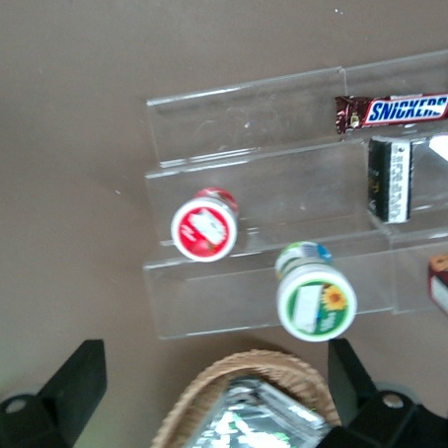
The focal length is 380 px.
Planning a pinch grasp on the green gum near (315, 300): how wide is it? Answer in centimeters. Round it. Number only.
5
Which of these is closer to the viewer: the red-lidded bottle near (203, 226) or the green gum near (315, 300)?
green gum
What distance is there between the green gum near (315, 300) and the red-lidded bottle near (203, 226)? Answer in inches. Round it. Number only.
4
